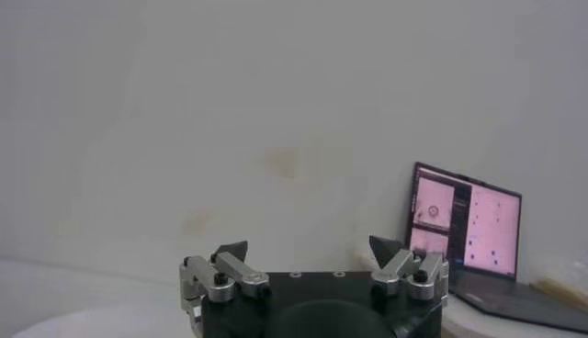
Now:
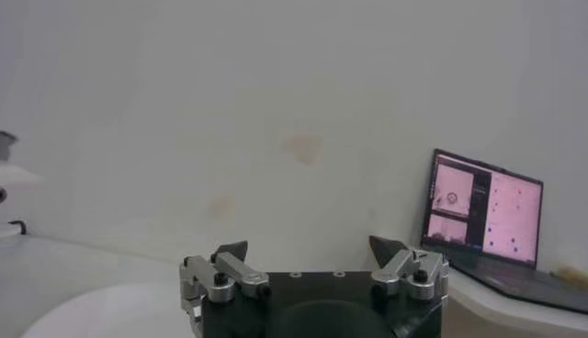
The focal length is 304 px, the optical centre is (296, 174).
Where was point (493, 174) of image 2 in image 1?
[473, 187]
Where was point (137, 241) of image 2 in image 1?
[109, 257]
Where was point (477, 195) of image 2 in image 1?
[457, 208]
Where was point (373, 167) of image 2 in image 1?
[354, 180]
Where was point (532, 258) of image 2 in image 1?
[512, 270]
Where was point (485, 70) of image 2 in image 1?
[464, 84]
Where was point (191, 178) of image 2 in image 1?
[168, 192]
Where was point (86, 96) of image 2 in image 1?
[58, 107]
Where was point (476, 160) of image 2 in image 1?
[457, 173]
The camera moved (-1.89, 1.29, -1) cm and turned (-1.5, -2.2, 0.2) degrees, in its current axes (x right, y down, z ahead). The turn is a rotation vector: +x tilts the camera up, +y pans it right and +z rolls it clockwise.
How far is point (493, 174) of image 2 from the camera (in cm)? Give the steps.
Same point in image 1: (473, 187)
Lens distortion: small
With the camera's turn undone = (473, 187) rotated by (1.5, 2.2, -0.2) degrees = (489, 179)
Parallax in y = 179 - 174 = 5 px, too small to triangulate
Depth by eye: about 80.5 cm
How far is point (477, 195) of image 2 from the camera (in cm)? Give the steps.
Same point in image 1: (457, 208)
Lens distortion: small
With the camera's turn undone = (457, 208) rotated by (1.5, 2.2, -0.2) degrees = (472, 200)
Parallax in x = 472 - 477 = -5 px, too small to triangulate
Depth by eye: about 78.5 cm
